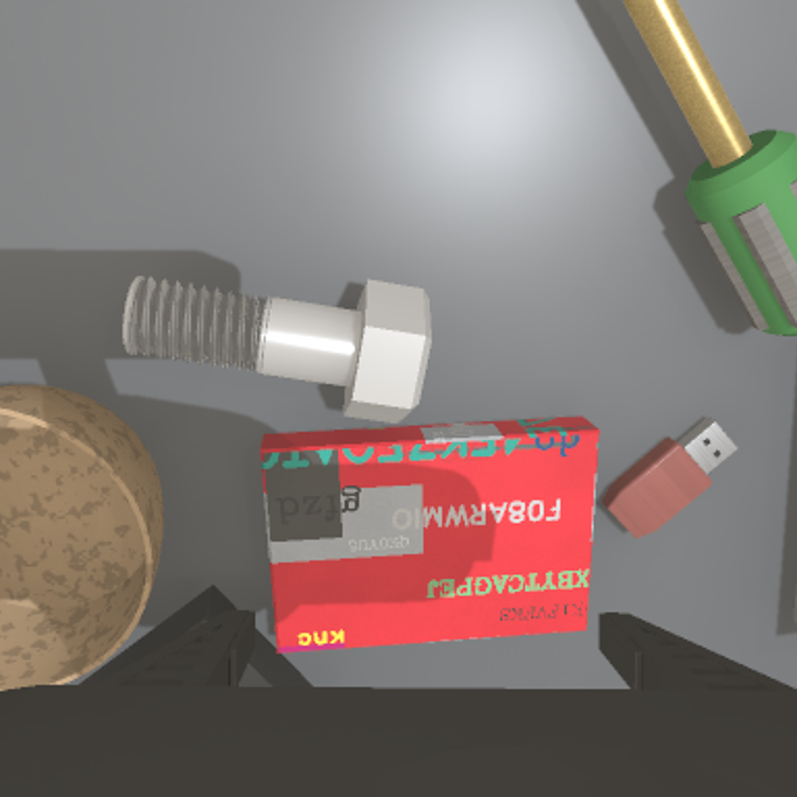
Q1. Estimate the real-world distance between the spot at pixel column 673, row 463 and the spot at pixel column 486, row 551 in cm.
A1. Approximately 6.0cm.

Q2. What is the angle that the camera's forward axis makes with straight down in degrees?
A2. Approximately 18°.

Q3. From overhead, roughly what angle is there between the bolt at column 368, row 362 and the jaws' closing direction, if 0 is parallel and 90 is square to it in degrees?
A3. Approximately 10°.

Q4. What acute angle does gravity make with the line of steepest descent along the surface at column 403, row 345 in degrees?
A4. Approximately 90°.

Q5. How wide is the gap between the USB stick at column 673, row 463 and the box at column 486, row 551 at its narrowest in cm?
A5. Approximately 0.7cm.

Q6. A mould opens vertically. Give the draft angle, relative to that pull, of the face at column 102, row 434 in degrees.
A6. Approximately 5°.

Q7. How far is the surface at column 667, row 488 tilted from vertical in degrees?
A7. Approximately 90°.

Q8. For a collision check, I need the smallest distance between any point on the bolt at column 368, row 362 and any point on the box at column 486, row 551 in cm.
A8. Approximately 0.6cm.

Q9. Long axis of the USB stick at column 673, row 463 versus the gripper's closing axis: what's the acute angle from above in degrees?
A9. Approximately 43°.

